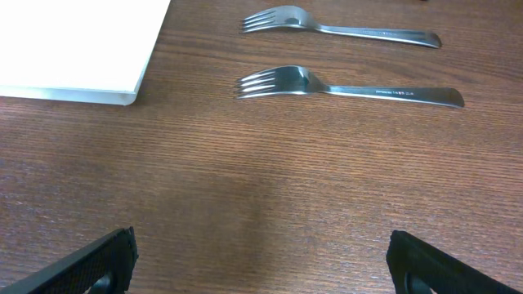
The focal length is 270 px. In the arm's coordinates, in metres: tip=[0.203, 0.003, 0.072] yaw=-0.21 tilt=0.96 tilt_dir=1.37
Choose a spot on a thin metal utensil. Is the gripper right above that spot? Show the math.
Thin metal utensil: at (283, 16)
Where the gripper would land: (260, 265)
Offset right in the image ≈ 0.021 m
Offset up in the image ≈ 0.213 m
Image right, in the arm's axes = (cos(yaw), sin(yaw)) = (cos(-0.21), sin(-0.21)) = (0.978, -0.208)
Image up, in the arm's axes = (-sin(yaw), cos(yaw)) = (0.208, 0.978)
Move = offset right * image right + offset up * image up = 0.021 * (0.978, -0.208) + 0.213 * (0.208, 0.978) = (0.065, 0.204) m
Target = tip + move = (0.203, 0.003) + (0.065, 0.204) = (0.268, 0.207) m
Distance to move = sqrt(0.065^2 + 0.204^2) = 0.214 m
Lined up (within 0.02 m)? 0.214 >= 0.02, so no
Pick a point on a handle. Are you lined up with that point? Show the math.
Handle: at (442, 96)
Where the gripper would land: (260, 265)
Offset right in the image ≈ 0.153 m
Offset up in the image ≈ 0.131 m
Image right, in the arm's axes = (cos(yaw), sin(yaw)) = (cos(-0.21), sin(-0.21)) = (0.978, -0.208)
Image up, in the arm's axes = (-sin(yaw), cos(yaw)) = (0.208, 0.978)
Move = offset right * image right + offset up * image up = 0.153 * (0.978, -0.208) + 0.131 * (0.208, 0.978) = (0.177, 0.096) m
Target = tip + move = (0.203, 0.003) + (0.177, 0.096) = (0.380, 0.099) m
Distance to move = sqrt(0.177^2 + 0.096^2) = 0.201 m
Lined up (within 0.02 m)? 0.201 >= 0.02, so no
